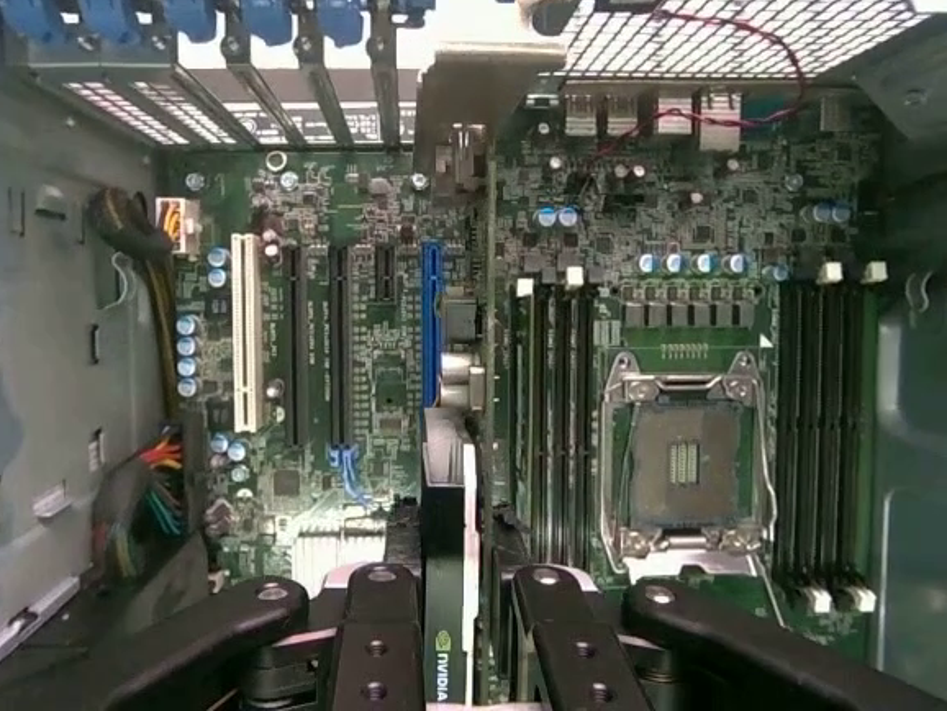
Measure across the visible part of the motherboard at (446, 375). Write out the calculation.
Physical size ≈ 31.5 cm
Opposite edges: (179, 371), (869, 382)
Size in pixels = √((869 - 179)² + (382 - 371)²) = 690 px
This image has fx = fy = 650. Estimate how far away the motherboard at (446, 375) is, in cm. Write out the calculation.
Distance from the camera = focal length · physical size / size in pixels = 650 · 31.5 / 690 = 29.7 cm
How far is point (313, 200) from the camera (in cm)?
29.0
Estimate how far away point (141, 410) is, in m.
0.270
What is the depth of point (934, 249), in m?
0.265
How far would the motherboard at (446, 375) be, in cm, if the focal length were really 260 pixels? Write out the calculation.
Distance from the camera = focal length · physical size / size in pixels = 260 · 31.5 / 690 = 11.9 cm
